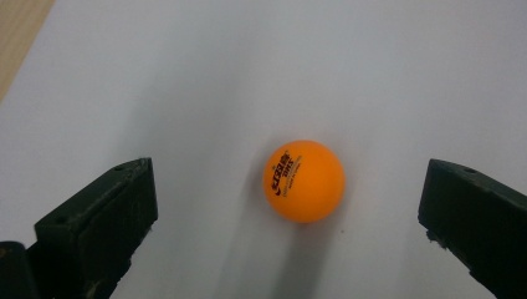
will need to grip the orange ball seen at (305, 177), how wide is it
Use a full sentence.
The physical width of the orange ball seen at (305, 177) comes out to 3.9 centimetres.

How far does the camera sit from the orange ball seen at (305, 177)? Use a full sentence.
The orange ball seen at (305, 177) lies at roughly 12.2 centimetres from the camera.

